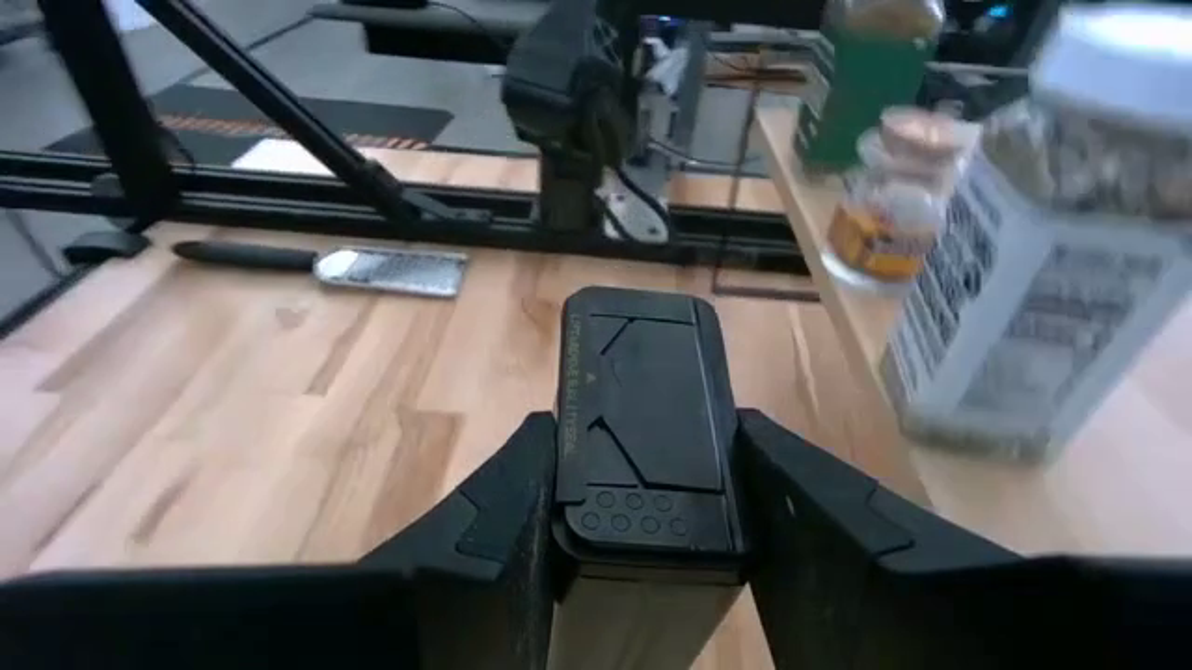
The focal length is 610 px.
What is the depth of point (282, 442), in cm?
34.8
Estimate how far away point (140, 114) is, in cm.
48.0
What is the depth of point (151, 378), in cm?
38.2
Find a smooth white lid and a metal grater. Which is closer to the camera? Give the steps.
Smooth white lid: pixel (1110, 67), depth ≈ 11.4 cm
Metal grater: pixel (423, 272), depth ≈ 48.4 cm
Comparison: 11.4 < 48.4
Closer to the camera: smooth white lid
